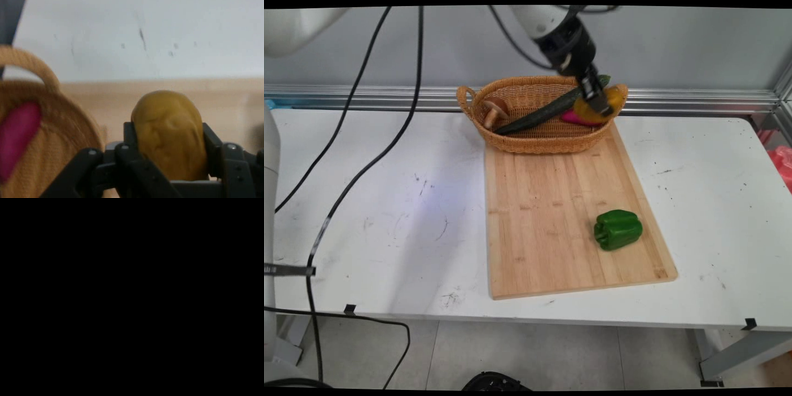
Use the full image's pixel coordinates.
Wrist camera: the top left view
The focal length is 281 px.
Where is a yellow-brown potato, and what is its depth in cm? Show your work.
Location: (170, 132)
Edge pixels: (137, 141), (202, 132)
Apparent span = √((202 − 137)² + (141 − 132)²) = 66 px
True span ≈ 3.7 cm
Depth = focal length × true span ÷ apparent span = 281 × 3.7 ÷ 66 = 15.8 cm
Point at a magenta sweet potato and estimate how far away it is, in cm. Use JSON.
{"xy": [14, 138], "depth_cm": 35.5}
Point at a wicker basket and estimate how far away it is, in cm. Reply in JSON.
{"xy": [63, 138], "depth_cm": 38.2}
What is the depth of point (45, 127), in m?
0.390
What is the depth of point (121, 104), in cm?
41.8
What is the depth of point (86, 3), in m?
0.488
